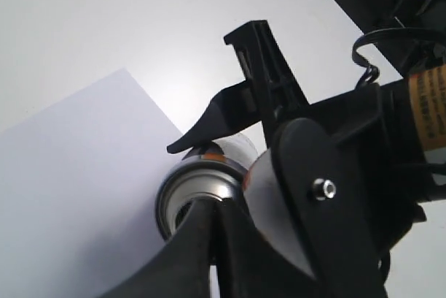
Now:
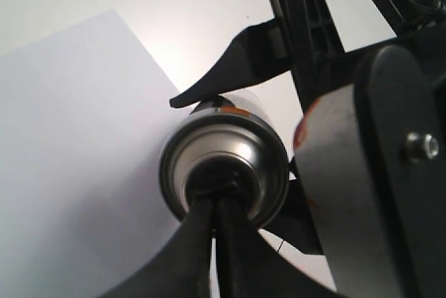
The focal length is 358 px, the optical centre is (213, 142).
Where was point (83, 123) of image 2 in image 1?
[93, 171]
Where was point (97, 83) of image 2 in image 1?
[106, 136]
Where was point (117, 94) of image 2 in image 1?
[123, 144]
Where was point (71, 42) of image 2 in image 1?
[84, 103]
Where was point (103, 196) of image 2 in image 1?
[109, 235]
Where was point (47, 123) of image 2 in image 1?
[63, 172]
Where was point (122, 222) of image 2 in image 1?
[126, 258]
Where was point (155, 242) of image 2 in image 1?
hidden
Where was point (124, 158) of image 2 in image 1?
[129, 200]
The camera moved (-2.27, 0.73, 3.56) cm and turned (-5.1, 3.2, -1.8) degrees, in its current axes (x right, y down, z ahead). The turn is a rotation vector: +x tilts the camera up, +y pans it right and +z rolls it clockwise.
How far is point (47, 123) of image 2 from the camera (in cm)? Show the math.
Match in image 1: (63, 172)
Lens distortion: small
With the camera's turn undone = (63, 172) rotated by (5.1, -3.2, 1.8) degrees = (39, 135)
Shift in y = 135 - 123 = 12 px
Pixels from centre = 135 - 142 = -7 px
Depth = (focal length * move down - pixels from centre * move ahead) / shift = (358 * 0.73 - (-7) * 3.56) / 12 = (261.34 - (-24.92)) / 12 = 286.26 / 12 = 23.9 cm
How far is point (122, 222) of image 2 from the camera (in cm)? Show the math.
Match in image 1: (126, 258)
Lens distortion: small
With the camera's turn undone = (126, 258) rotated by (5.1, -3.2, 1.8) degrees = (104, 222)
Shift in x = 104 - 122 = -18 px
Pixels from centre = 104 - 213 = -109 px
Depth = (focal length * move right - pixels from centre * move ahead) / shift = (358 * (-2.27) - (-109) * 3.56) / (-18) = (-812.66 - (-388.04)) / (-18) = -424.62 / (-18) = 23.6 cm
